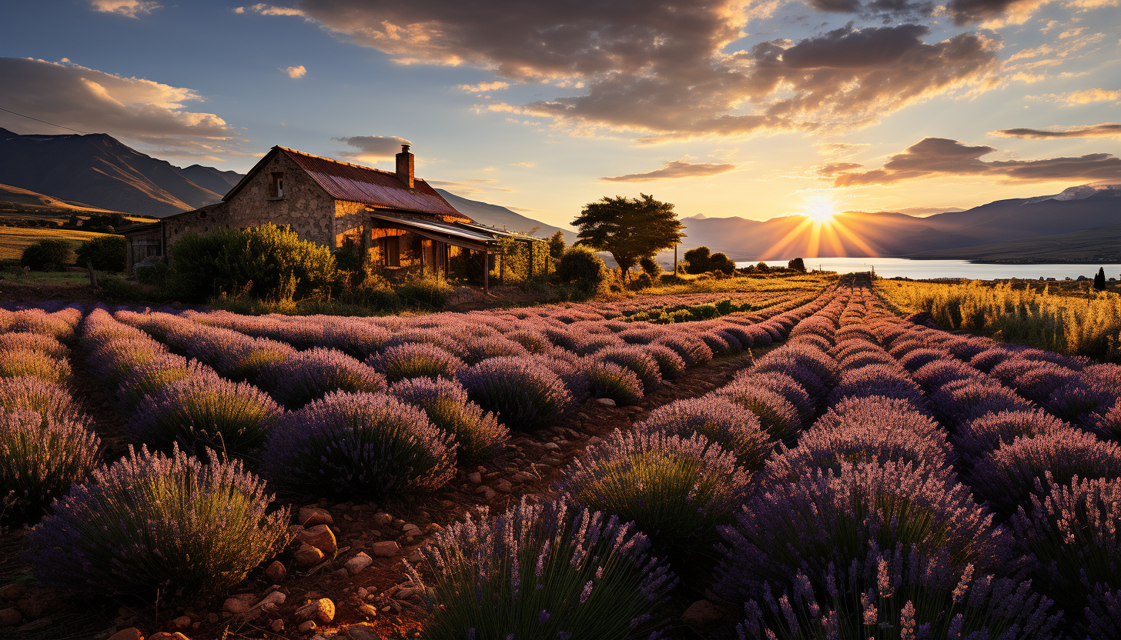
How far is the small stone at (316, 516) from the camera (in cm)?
269.7
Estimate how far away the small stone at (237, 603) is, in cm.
198.9
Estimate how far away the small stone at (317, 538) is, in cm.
249.0
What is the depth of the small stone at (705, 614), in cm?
195.2
